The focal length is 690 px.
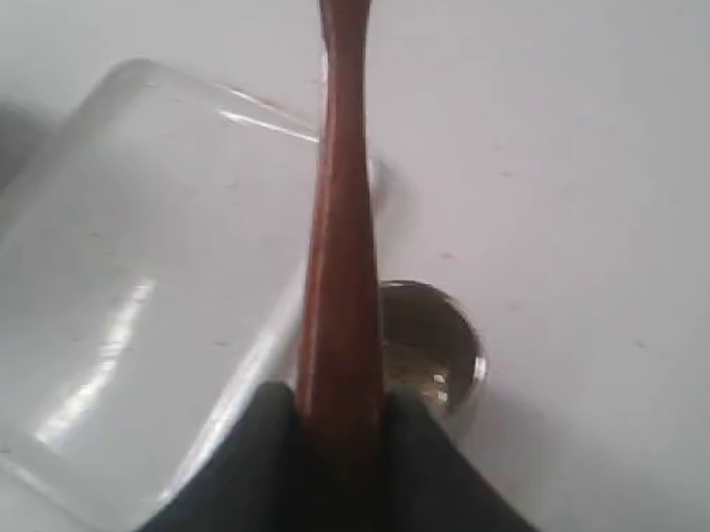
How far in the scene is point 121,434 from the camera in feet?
1.216

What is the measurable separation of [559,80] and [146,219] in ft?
0.963

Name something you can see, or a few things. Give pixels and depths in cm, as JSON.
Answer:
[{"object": "glossy slab", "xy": [109, 296], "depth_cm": 40.9}, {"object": "cup", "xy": [437, 343], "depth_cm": 33.9}]

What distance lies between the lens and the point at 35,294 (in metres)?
0.411

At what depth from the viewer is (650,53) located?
0.491 m

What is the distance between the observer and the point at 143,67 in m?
0.494

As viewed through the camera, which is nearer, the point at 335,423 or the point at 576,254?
the point at 335,423

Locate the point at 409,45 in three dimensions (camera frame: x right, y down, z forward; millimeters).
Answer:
(39, -159, 499)

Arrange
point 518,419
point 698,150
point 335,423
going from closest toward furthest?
point 335,423
point 518,419
point 698,150

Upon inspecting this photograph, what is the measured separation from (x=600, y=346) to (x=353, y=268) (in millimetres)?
310

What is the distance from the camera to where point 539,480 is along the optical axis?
356 millimetres

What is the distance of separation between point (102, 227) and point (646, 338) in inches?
12.96

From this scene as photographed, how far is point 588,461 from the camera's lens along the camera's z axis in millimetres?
360

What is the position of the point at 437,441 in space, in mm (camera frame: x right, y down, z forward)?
(12, 25, 97)

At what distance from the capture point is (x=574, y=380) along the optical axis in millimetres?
380

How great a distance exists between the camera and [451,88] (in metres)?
0.479

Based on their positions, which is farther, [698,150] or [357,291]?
[698,150]

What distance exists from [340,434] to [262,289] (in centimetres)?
30.4
